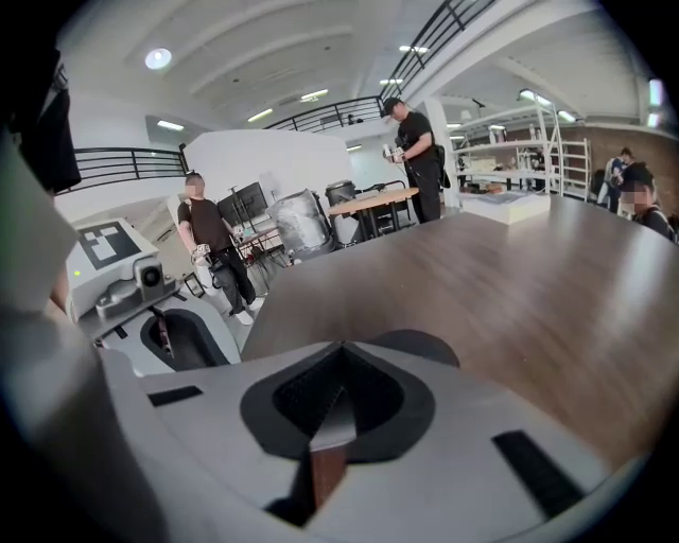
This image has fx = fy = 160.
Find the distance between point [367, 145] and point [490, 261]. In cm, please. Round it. 661
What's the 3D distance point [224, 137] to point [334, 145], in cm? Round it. 264
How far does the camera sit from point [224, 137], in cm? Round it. 262
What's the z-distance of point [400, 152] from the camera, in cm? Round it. 132
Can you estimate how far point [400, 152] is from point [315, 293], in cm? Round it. 168
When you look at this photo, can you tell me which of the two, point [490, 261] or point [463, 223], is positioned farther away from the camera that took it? point [463, 223]
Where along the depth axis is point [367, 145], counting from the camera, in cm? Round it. 506
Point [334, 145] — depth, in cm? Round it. 314
